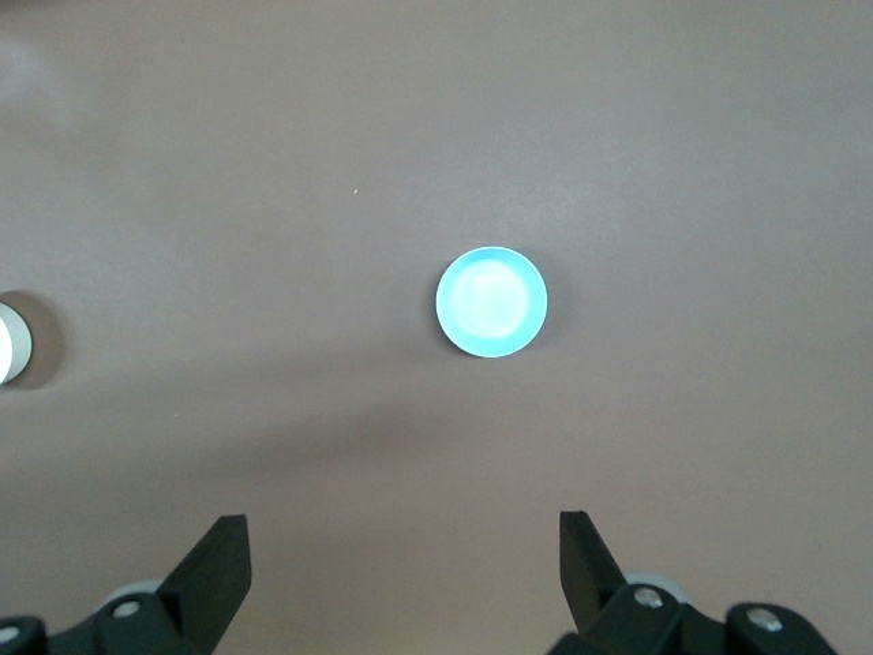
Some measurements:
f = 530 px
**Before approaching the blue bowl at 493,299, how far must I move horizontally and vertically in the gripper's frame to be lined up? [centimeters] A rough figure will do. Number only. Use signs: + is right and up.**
7, 4

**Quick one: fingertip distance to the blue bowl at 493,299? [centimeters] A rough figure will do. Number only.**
45

